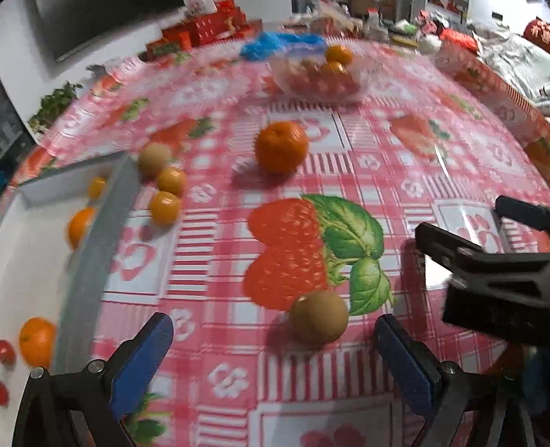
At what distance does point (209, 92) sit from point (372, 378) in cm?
34.5

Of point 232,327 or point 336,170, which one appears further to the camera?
point 336,170

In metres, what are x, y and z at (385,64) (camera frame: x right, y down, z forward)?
(0.204, -0.302, 0.351)

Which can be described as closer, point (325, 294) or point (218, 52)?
point (325, 294)

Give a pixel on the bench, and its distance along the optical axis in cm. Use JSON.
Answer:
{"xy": [369, 164], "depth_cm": 18.3}

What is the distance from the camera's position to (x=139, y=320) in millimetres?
120

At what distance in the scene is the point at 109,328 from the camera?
0.12 m

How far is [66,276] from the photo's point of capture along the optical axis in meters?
0.14

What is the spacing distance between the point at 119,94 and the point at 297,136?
42.7 cm

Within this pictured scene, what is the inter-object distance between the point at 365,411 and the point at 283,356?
0.171ft

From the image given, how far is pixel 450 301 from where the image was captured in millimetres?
76

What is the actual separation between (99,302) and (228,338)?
93 millimetres

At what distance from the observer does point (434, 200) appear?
0.16 meters

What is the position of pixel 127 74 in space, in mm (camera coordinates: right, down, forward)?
(-339, -358, 414)

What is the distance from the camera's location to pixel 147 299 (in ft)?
0.42

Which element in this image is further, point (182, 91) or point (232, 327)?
point (182, 91)

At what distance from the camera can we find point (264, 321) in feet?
0.39

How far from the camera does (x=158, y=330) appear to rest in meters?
0.09
